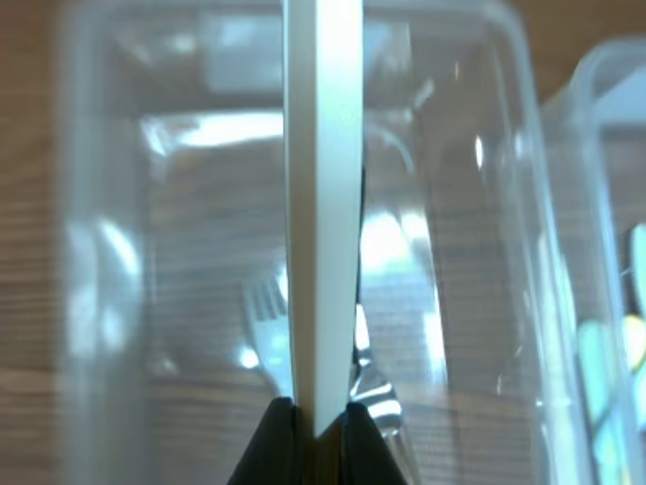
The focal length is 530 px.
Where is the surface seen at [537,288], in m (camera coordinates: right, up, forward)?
(0.129, -0.028, 0.316)

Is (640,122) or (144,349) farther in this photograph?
(640,122)

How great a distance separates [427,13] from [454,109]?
73 mm

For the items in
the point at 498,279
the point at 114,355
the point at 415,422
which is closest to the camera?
the point at 114,355

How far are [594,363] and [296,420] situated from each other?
0.280m

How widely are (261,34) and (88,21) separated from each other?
0.068 m

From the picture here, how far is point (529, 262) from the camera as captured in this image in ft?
1.045

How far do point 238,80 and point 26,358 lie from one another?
0.175m

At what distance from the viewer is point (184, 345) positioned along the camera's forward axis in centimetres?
27.8

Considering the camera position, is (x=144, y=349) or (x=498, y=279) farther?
(x=498, y=279)

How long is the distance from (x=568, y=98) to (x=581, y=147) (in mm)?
23

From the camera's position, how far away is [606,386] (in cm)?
31.0

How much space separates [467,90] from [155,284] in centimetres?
18.9

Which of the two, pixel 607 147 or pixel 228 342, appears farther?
pixel 607 147

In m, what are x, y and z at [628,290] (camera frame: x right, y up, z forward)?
(0.189, -0.030, 0.326)

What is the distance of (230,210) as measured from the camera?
0.293 metres

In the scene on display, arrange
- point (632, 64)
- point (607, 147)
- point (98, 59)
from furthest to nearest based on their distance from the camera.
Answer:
1. point (607, 147)
2. point (632, 64)
3. point (98, 59)

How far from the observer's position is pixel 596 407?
0.309 meters

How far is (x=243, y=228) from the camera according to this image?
29.3 centimetres

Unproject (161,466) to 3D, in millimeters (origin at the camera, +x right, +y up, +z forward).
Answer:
(-82, -113, 268)

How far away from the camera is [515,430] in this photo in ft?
0.989

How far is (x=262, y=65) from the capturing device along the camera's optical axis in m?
0.250

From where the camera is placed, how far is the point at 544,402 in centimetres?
30.6
